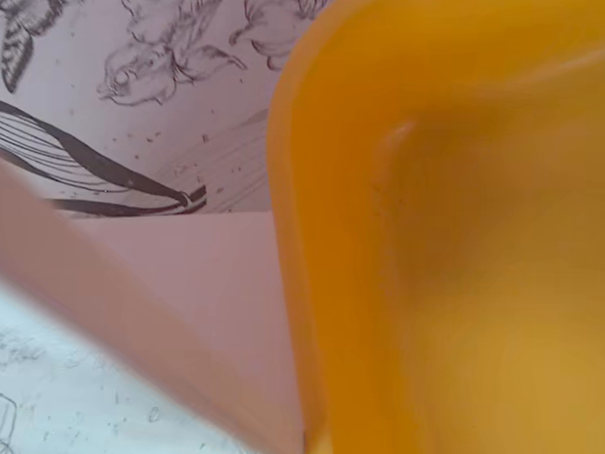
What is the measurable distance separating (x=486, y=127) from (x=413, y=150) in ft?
0.094

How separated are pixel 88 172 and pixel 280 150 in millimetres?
151

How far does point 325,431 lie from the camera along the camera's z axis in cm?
15.5

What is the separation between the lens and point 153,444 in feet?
0.796

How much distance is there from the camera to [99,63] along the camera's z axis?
29.9 centimetres

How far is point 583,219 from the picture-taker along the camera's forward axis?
21.2 centimetres

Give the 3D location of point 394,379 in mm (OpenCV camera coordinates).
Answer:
(32, 52, 209)

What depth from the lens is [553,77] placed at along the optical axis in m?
0.223

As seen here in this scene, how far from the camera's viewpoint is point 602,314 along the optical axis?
204 mm

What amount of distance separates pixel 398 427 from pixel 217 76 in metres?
0.172

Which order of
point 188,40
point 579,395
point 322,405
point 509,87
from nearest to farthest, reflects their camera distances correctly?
point 322,405 < point 579,395 < point 509,87 < point 188,40

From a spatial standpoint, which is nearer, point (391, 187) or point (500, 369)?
point (500, 369)

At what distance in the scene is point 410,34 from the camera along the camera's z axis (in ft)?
0.636

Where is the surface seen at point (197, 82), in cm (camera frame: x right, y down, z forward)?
(-5.4, -6.7, 27.8)

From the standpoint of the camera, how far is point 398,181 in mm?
231

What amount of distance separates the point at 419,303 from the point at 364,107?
72 millimetres

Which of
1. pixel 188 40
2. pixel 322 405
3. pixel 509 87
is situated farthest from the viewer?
pixel 188 40

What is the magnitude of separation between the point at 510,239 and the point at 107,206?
0.186 metres

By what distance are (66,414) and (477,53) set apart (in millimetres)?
229

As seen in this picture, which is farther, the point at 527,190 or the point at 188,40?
the point at 188,40

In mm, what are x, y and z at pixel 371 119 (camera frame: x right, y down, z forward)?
(25, -38, 218)

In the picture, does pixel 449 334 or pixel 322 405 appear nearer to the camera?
pixel 322 405

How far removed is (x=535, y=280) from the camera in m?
0.212
